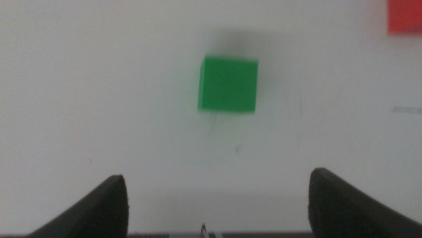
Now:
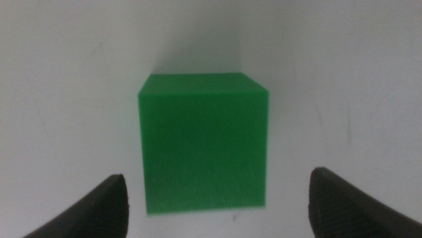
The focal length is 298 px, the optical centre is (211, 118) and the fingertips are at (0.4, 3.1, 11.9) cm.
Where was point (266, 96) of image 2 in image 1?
[257, 65]
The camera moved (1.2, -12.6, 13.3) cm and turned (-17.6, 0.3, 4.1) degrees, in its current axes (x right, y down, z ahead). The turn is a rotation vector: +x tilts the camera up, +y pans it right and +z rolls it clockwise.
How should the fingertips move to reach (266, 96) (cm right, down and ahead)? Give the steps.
Same point in image 1: (257, 65)
Lens distortion: small
Corrected for the turn = (257, 65) rotated by (17.6, -0.3, -4.1) degrees = (253, -42)
Disparity in y = -42 - 96 = -138 px
Pixels from centre = -42 - 118 = -160 px
Depth = (focal length * move down - pixels from centre * move ahead) / disparity = (298 * (-12.6) - (-160) * 13.3) / (-138) = (-3754.8 - (-2128)) / (-138) = -1626.8 / (-138) = 11.8 cm
Right of the camera = (x - centre x) * depth / focal length = (266 - 211) * 11.8 / 298 = 2.2 cm
Down from the camera = (y - centre y) * depth / focal length = (96 - 118) * 11.8 / 298 = -0.9 cm
Offset = (right, down, depth) - fingertips = (2.2, -0.9, 11.8) - (0.4, 3.1, 11.9) = (1.8, -4.0, -0.1) cm
Between the fingers? no
